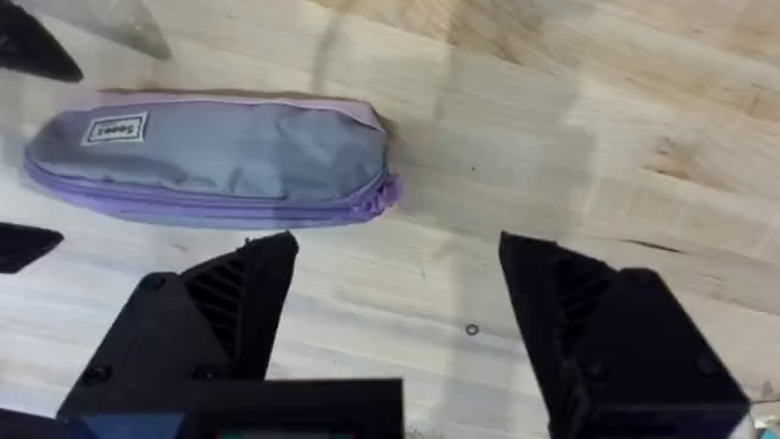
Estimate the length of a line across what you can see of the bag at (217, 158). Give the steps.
Actual size ≈ 21.6 cm
Opposite edges: (23, 155), (386, 162)
Apparent size = √((386 − 23)² + (162 − 155)²) = 363 px
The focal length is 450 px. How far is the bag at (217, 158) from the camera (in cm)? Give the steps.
Distance = focal length × actual size / apparent size = 450 × 21.6 / 363 = 26.8 cm
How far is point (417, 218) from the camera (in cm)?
35.8
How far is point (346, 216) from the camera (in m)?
0.270
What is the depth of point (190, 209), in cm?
26.1
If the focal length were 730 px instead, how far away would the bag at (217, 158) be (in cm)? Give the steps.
Distance = focal length × actual size / apparent size = 730 × 21.6 / 363 = 43.4 cm
